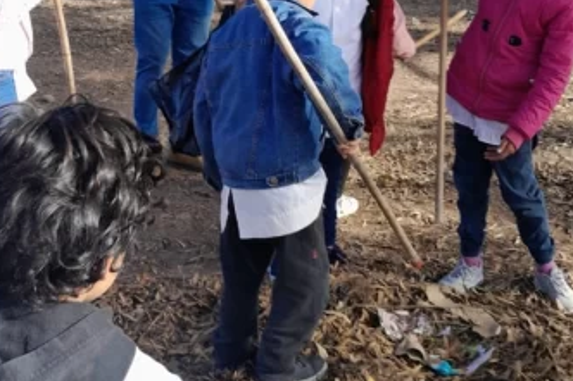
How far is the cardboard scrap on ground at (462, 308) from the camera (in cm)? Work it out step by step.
Opposite edges: (424, 286), (498, 333)
Actual size ~ 35.4 cm
Size in the image = sqrt((498 - 424)**2 + (333 - 286)**2) = 88 px
Focal length ~ 860 px
Distance from the camera = focal length * actual size / size in the image = 860 * 35.4 / 88 = 346.0 cm
